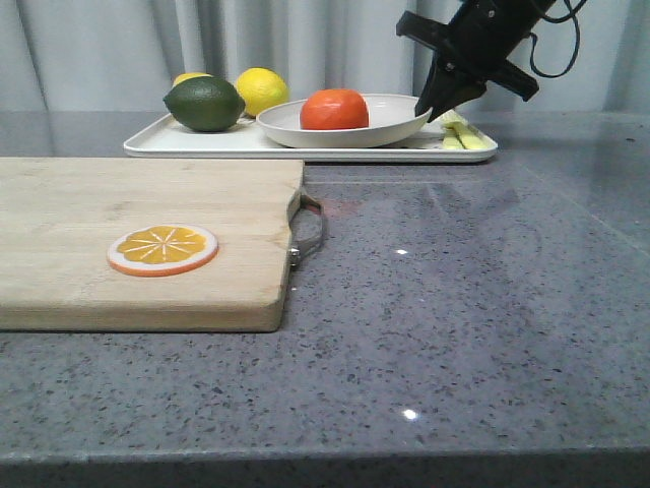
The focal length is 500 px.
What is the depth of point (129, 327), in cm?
23.1
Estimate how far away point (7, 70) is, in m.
0.712
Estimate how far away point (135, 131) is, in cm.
76.2
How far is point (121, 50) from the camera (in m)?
0.710
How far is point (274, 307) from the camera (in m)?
0.228
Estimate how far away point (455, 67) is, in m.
0.494
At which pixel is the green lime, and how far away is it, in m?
(195, 105), 0.572 m
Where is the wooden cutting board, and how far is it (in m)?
(133, 266), 0.248 m
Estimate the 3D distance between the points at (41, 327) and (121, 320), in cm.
3.7
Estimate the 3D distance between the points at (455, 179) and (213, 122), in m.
0.285
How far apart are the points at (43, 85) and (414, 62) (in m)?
0.560
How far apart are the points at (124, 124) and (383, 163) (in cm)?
46.4
